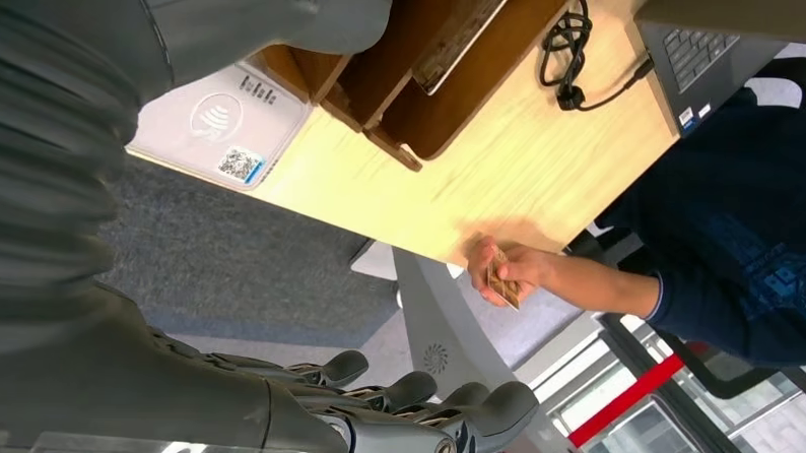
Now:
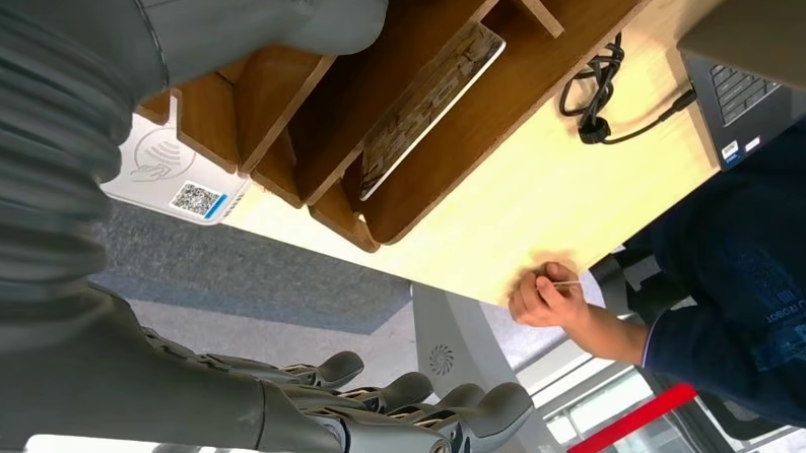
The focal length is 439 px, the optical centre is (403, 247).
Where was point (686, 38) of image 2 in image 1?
[641, 11]
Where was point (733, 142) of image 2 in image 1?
[688, 109]
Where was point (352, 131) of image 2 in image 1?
[400, 64]
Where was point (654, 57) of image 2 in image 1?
[615, 32]
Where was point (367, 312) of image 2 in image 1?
[356, 325]
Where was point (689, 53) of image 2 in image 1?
[644, 23]
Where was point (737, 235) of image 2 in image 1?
[700, 200]
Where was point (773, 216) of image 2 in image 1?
[729, 180]
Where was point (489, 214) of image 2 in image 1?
[484, 184]
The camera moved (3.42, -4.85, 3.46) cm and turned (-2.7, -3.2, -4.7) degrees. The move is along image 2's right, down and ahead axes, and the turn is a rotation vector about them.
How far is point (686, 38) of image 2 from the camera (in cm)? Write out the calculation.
Match in image 1: (641, 11)
Lens distortion: small
With the camera's turn undone = (641, 11) rotated by (2.7, 3.2, 4.7) degrees = (702, -2)
Parallax in y = -2 − 38 = -40 px
Pixels from centre = -2 − 247 = -249 px
Depth = (focal length × move down − pixels from centre × move ahead) ÷ parallax = (439 × (-4.85) − (-249) × 3.46) ÷ (-40) = (-2129.15 − (-861.54)) ÷ (-40) = -1267.61 ÷ (-40) = 31.7 cm
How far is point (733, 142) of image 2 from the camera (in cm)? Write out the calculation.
Match in image 1: (688, 109)
Lens distortion: small
With the camera's turn undone = (688, 109) rotated by (2.7, 3.2, 4.7) degrees = (741, 106)
Parallax in y = 106 − 142 = -36 px
Pixels from centre = 106 − 247 = -141 px
Depth = (focal length × move down − pixels from centre × move ahead) ÷ parallax = (439 × (-4.85) − (-141) × 3.46) ÷ (-36) = (-2129.15 − (-487.86)) ÷ (-36) = -1641.29 ÷ (-36) = 45.6 cm
